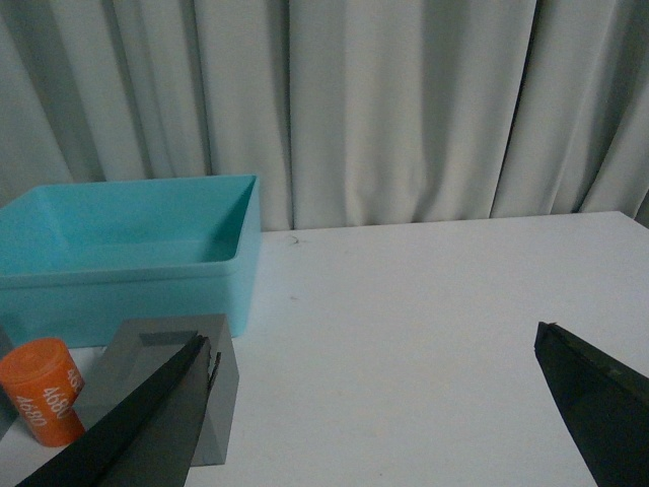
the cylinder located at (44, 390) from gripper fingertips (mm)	316
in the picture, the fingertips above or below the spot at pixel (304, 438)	above
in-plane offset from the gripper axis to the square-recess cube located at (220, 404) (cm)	left 9; down 20
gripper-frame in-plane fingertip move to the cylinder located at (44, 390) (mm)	left 224; down 178
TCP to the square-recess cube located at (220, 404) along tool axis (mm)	139
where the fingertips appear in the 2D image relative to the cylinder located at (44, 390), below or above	above
